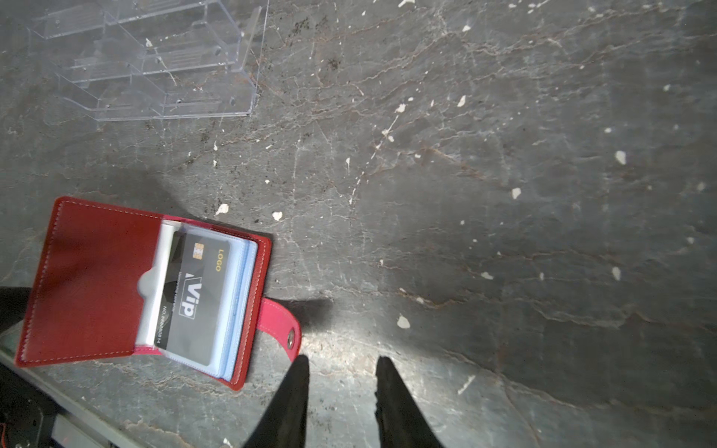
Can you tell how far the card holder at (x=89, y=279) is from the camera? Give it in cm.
17.4 cm or so.
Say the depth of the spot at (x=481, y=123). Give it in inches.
Roughly 6.0 in from the viewpoint.
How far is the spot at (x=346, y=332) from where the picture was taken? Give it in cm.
I'd estimate 16.5 cm.
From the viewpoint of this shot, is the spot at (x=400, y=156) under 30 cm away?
yes
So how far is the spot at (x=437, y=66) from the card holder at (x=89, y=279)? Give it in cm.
About 27.2 cm, straight-line.
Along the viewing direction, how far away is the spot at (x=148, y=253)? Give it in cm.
That's 19.9 cm.
